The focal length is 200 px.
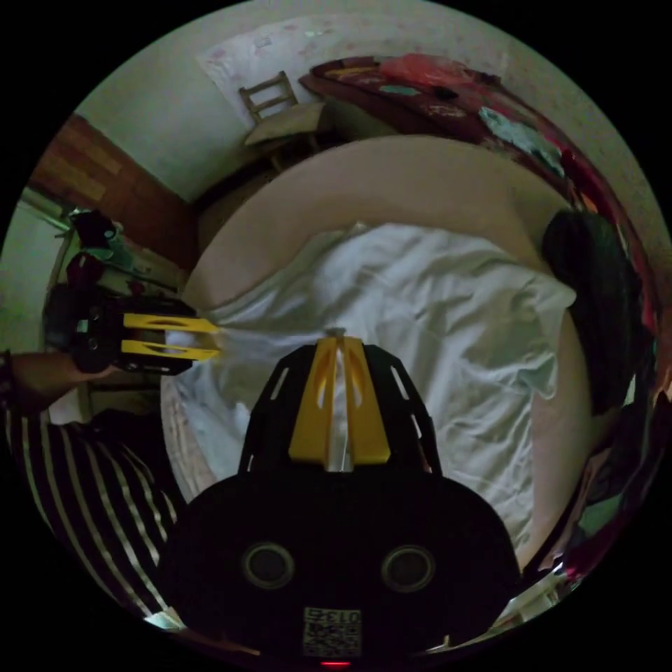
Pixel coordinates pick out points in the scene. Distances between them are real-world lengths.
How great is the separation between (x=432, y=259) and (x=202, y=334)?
30.9 centimetres

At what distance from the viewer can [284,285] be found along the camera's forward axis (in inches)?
8.78

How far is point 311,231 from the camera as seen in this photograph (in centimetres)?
23.2

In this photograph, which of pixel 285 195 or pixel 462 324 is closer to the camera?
pixel 462 324

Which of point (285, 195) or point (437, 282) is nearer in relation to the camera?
point (437, 282)

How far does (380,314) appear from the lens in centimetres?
19.6

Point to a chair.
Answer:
(281,115)

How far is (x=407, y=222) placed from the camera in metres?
0.210

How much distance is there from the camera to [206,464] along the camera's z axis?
8.79 inches

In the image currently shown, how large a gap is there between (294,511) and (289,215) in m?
0.309

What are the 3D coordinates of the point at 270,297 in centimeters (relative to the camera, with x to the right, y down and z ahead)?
(-8.1, -5.3, 22.7)

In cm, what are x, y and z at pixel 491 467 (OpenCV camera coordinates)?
(18.2, 14.9, 15.9)

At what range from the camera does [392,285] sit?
193mm

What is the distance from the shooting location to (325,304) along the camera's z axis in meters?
0.207

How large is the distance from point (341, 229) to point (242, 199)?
158.9 centimetres

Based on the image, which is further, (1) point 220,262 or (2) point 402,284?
(1) point 220,262

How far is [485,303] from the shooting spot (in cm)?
17.5

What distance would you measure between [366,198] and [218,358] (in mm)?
292
